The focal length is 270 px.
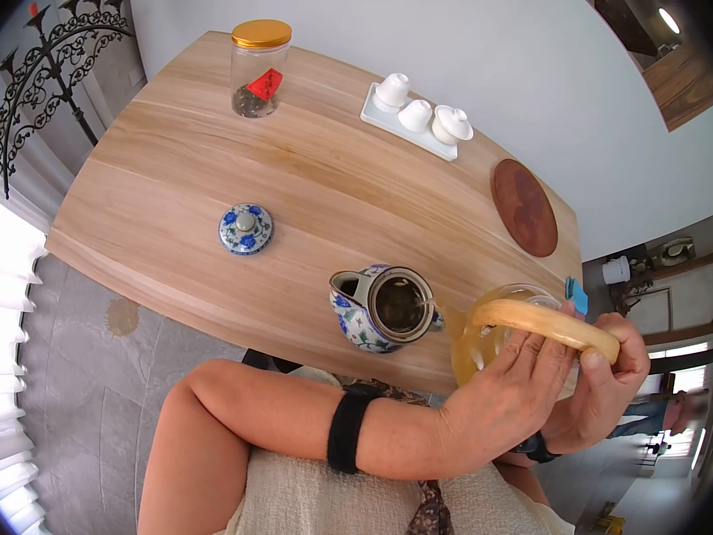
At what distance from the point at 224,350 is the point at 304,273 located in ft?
2.462

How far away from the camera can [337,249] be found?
14.96 inches

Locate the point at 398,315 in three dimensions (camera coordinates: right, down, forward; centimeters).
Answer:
(4.9, 5.7, 31.5)

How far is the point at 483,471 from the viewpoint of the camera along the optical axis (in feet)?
0.611

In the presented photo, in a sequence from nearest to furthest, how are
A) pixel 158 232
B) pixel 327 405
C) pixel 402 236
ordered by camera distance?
pixel 327 405, pixel 158 232, pixel 402 236

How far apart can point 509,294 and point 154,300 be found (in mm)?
410

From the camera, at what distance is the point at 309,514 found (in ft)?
0.397

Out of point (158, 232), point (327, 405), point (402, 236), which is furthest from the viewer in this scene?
point (402, 236)

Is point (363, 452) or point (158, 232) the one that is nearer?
point (363, 452)

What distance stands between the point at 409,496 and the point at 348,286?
0.712 ft

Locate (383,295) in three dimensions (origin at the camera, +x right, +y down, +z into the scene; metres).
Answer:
(0.032, 0.034, 0.322)

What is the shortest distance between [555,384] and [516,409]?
0.138ft

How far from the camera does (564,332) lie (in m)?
0.136

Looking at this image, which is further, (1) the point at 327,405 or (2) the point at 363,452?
(1) the point at 327,405

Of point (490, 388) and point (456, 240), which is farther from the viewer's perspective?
point (456, 240)

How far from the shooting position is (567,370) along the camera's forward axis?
152 mm

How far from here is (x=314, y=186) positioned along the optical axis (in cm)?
39.0

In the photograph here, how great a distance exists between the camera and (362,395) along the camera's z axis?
0.180m

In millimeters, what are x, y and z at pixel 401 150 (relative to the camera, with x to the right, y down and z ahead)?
(84, -214, 466)

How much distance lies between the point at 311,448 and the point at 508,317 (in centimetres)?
16.5

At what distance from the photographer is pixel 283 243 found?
356 millimetres

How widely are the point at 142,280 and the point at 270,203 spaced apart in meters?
0.207

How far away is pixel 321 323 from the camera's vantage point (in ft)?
1.144
